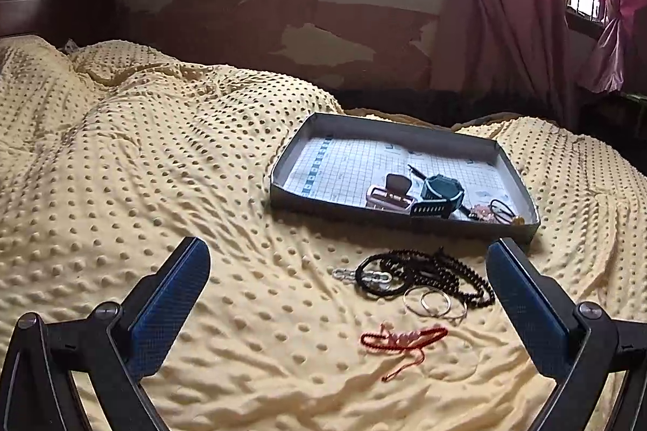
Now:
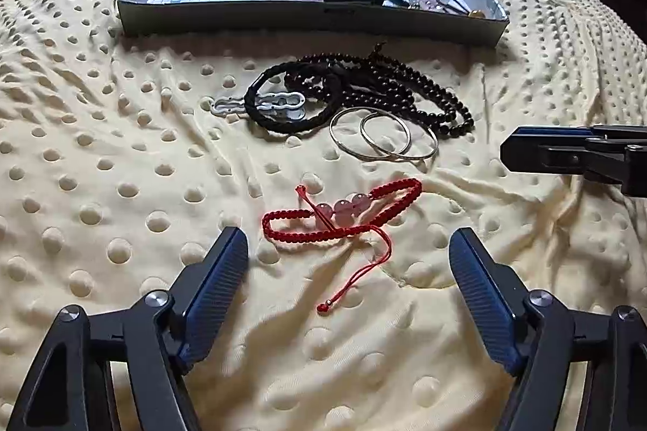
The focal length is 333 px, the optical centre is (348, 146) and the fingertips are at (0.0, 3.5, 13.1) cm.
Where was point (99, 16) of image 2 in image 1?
[253, 188]
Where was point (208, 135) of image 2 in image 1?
[332, 289]
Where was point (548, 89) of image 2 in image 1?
[560, 273]
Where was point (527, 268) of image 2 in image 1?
[502, 380]
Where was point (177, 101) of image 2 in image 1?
[313, 266]
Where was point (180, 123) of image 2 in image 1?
[314, 278]
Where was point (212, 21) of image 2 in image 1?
[335, 214]
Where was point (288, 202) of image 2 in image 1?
[375, 330]
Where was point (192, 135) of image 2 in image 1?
[322, 287]
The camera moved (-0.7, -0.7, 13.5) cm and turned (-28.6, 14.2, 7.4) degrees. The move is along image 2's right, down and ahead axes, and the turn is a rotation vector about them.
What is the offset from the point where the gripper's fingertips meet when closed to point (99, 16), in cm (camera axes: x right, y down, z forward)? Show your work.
In image 1: (253, 188)
Lens distortion: too large to triangulate
Estimated depth ~ 20.2 cm
Right of the camera ~ -20.7 cm
Down from the camera ~ -10.8 cm
From the fingertips = (right, down, depth) - fingertips = (-20.7, -10.8, 20.2) - (0.0, 3.5, 13.1) = (-20.7, -14.3, 7.1) cm
Between the fingers? no
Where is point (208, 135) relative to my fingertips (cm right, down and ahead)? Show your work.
In image 1: (332, 289)
Lens distortion: too large to triangulate
Estimated depth ~ 16.5 cm
Right of the camera ~ -7.4 cm
Down from the camera ~ -0.6 cm
From the fingertips = (right, down, depth) - fingertips = (-7.4, -0.6, 16.5) - (0.0, 3.5, 13.1) = (-7.4, -4.1, 3.4) cm
Between the fingers? no
